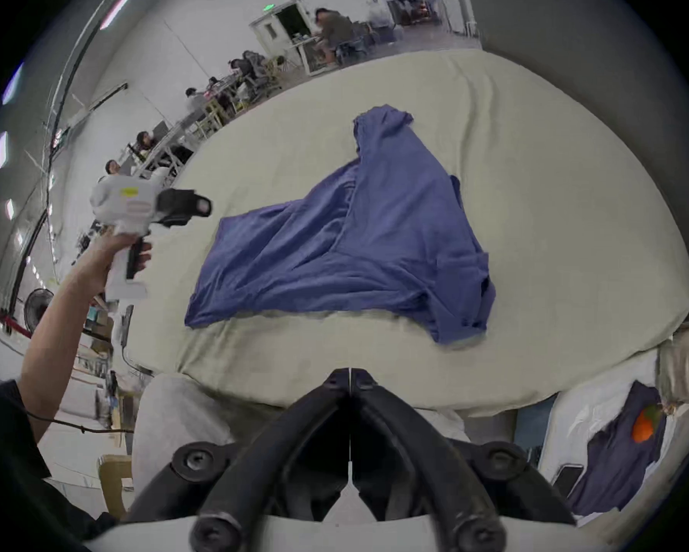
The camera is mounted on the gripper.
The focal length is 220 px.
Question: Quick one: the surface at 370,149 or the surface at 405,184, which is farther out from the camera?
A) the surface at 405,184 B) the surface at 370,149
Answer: B) the surface at 370,149

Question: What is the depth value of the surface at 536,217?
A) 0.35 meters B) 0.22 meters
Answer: B) 0.22 meters

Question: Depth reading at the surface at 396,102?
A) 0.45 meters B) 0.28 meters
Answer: A) 0.45 meters

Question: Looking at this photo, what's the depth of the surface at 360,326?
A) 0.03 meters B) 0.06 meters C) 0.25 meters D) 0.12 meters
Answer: C) 0.25 meters

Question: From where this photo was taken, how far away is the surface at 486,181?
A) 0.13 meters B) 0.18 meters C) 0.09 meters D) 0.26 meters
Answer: D) 0.26 meters

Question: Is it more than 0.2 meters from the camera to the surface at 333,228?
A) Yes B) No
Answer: A) Yes

